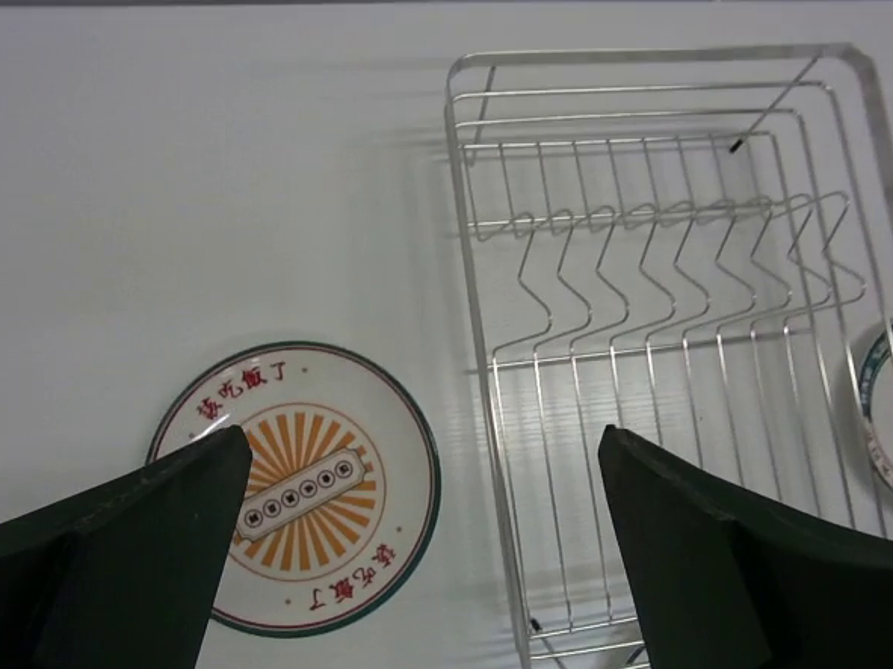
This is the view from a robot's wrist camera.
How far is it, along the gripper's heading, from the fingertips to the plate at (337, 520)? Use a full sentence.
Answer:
The gripper's remaining advance to be level with the plate at (337, 520) is 10.5 centimeters.
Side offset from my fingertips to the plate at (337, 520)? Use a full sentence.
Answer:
Laterally, the plate at (337, 520) lies away from the gripper tips by 7.2 centimeters to the left.
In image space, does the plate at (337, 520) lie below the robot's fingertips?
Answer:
Yes.
